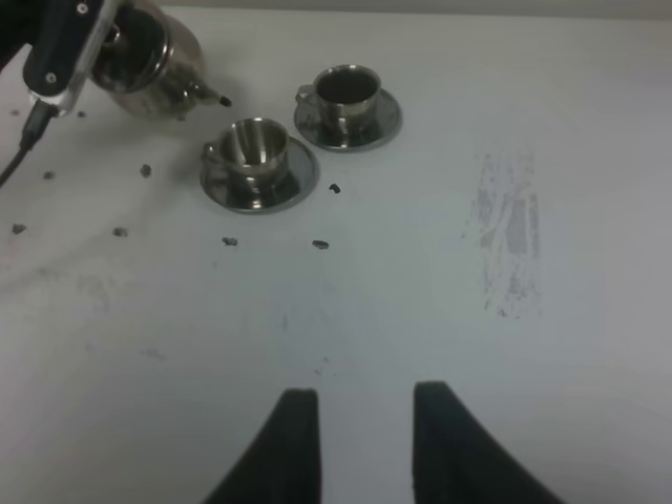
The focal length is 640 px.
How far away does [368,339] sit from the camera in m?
0.42

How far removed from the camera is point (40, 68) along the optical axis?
0.35m

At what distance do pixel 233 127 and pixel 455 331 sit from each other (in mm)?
240

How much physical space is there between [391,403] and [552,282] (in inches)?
5.82

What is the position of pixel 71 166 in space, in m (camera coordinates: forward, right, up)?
(0.557, -0.230, 0.075)

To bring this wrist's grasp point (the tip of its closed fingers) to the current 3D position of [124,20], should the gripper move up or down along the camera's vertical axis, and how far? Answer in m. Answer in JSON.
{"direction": "up", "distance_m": 0.176}

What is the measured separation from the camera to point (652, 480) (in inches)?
3.51

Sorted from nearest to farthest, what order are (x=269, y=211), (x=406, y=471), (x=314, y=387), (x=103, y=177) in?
(x=406, y=471) → (x=314, y=387) → (x=269, y=211) → (x=103, y=177)

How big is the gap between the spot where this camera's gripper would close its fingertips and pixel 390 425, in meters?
0.28

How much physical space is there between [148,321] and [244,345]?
7.2 cm

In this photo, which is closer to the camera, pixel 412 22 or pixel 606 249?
pixel 606 249

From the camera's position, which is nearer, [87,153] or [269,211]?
[269,211]

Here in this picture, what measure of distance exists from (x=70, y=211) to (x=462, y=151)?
12.86 inches

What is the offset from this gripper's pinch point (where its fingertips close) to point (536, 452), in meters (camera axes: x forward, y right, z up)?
(0.249, 0.111, -0.084)

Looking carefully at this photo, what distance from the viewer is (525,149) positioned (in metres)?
0.54

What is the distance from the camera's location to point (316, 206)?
1.677ft

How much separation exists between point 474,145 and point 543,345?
205 mm

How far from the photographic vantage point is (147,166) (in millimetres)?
553

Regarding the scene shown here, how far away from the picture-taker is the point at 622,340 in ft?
1.36

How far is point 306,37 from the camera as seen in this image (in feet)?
2.23

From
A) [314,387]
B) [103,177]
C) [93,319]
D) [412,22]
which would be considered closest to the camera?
[314,387]

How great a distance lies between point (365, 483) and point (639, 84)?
45.1 centimetres

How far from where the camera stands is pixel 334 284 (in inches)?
18.03

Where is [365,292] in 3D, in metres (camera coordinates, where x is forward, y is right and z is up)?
(0.452, 0.019, -0.028)

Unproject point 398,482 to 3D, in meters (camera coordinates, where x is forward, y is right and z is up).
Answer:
(0.362, 0.034, -0.129)

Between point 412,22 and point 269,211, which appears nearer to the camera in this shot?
point 269,211

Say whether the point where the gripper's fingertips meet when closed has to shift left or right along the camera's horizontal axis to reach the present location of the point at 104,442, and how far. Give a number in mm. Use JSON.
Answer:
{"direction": "left", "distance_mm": 37}
